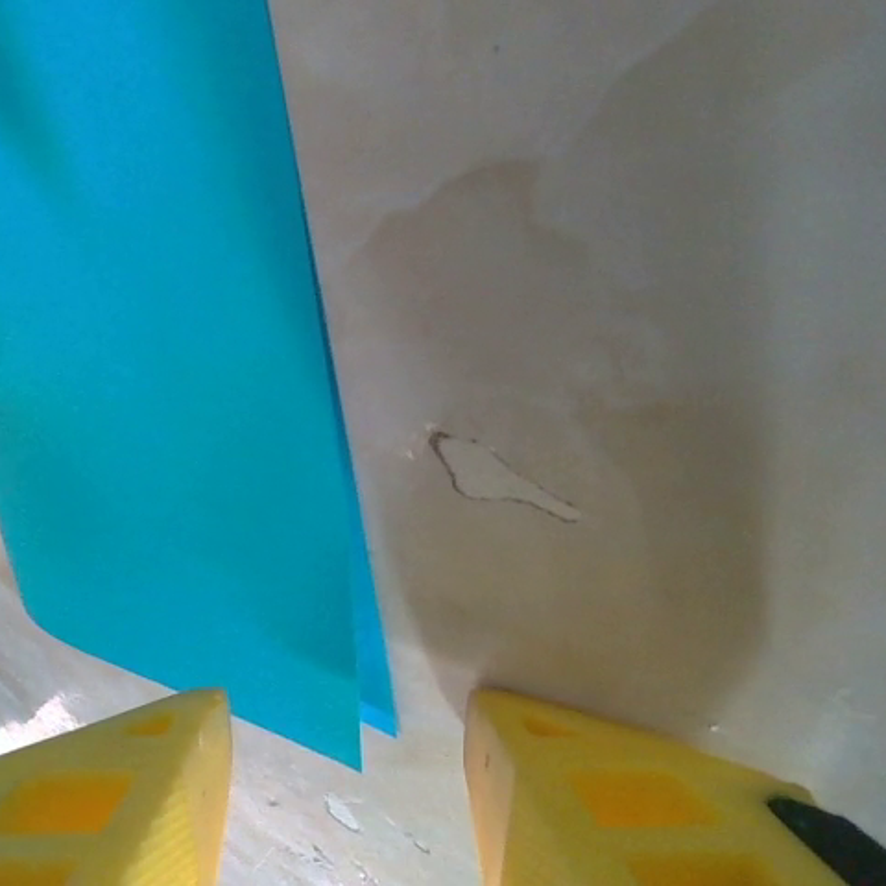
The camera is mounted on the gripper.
How far must the arm move sideways so the gripper is aligned with the teal paper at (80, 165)?
[1] 35 mm right
[2] 35 mm left
[2] 35 mm left

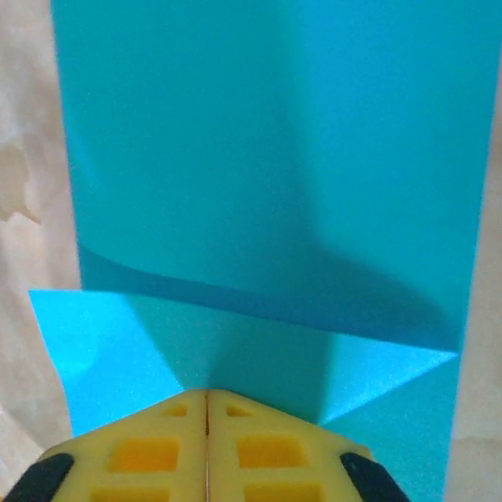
How far must the arm move sideways so the gripper is aligned with the teal paper at (278, 157), in mm? Roughly is fine.
12 mm right

